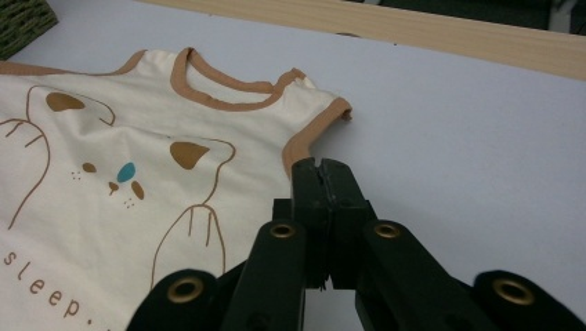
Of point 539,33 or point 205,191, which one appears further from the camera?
point 539,33

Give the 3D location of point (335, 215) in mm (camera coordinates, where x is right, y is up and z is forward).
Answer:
(11, -13, 77)

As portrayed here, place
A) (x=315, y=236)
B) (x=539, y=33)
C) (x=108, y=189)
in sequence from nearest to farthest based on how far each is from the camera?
(x=315, y=236), (x=108, y=189), (x=539, y=33)

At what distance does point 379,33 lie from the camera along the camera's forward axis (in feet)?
1.036

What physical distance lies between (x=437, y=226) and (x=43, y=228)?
23.9cm

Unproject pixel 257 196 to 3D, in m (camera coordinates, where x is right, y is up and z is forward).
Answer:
(-0.019, -0.017, 0.167)

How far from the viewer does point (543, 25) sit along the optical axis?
1233mm

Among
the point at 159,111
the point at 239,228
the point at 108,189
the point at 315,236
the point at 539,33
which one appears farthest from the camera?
the point at 539,33

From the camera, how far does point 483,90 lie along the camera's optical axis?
0.752 ft

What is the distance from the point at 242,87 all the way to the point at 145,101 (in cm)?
7.8

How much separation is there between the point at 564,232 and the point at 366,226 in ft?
0.551

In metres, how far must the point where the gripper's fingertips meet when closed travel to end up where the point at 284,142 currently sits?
0.097

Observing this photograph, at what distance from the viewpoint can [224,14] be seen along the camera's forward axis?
36.4cm

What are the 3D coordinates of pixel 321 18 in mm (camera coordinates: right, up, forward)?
(33, 167, 341)

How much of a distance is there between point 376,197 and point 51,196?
205 mm

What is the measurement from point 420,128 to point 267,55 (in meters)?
0.151

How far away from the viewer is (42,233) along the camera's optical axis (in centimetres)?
18.2

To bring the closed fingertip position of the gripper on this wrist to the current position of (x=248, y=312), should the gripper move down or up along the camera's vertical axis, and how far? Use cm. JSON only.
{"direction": "down", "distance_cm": 1.8}

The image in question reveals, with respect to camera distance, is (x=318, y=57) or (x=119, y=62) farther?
(x=119, y=62)

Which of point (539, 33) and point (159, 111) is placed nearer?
point (159, 111)

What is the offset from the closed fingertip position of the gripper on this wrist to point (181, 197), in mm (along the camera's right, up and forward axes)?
(-71, -12, 57)

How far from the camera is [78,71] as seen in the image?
0.295m

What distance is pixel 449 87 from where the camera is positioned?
0.234 m

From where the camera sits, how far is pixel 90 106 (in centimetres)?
21.6

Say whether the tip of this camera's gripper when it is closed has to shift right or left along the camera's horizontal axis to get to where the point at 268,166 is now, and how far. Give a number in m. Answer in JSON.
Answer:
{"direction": "left", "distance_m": 0.023}

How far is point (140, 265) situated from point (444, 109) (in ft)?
0.744

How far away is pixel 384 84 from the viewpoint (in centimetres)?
24.2
